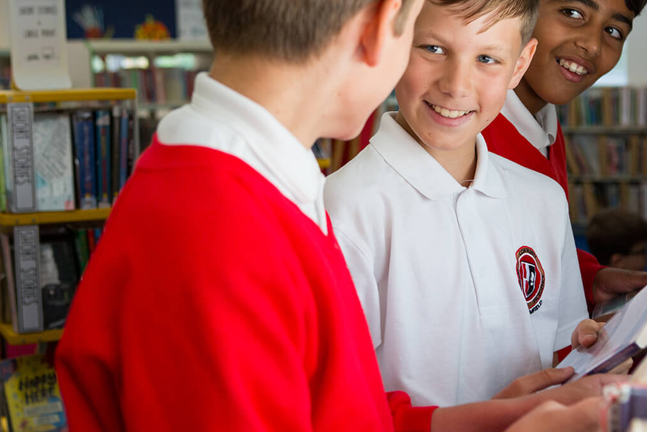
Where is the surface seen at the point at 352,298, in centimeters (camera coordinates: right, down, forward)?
(3, 8, 87)

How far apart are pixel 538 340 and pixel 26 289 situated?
160 cm

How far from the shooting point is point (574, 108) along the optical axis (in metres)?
8.85

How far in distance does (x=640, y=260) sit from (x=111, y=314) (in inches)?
147

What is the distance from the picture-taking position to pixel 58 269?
97.7 inches

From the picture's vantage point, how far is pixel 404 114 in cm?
128

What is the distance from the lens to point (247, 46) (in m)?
0.81

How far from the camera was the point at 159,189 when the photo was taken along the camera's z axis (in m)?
0.75

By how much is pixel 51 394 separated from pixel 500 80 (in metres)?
1.70

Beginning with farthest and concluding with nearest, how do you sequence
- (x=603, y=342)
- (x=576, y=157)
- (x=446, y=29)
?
(x=576, y=157)
(x=446, y=29)
(x=603, y=342)

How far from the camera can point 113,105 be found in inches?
103

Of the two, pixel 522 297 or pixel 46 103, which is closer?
pixel 522 297

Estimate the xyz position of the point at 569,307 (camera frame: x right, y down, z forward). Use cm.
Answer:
(38, 14, 135)

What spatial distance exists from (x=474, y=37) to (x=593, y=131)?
318 inches

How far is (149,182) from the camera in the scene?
0.77 m

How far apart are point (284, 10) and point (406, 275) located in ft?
1.67

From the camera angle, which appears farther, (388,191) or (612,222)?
(612,222)

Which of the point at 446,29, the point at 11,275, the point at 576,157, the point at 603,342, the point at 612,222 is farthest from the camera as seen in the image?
the point at 576,157

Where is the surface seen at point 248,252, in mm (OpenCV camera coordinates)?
(-60, 29, 710)

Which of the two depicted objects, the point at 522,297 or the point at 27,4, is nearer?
the point at 522,297

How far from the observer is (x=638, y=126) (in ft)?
28.5

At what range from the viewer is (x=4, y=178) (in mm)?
2427

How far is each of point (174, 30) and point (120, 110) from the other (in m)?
9.59
